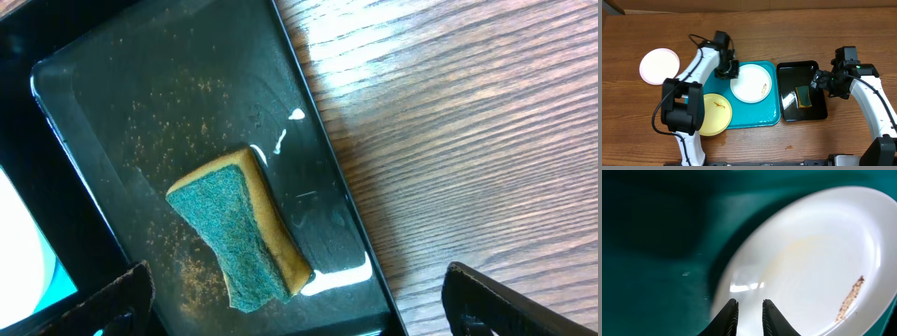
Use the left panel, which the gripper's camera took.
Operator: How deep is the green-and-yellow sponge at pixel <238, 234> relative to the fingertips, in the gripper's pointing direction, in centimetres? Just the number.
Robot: 7.2
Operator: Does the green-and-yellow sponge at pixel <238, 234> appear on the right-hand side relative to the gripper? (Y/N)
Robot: N
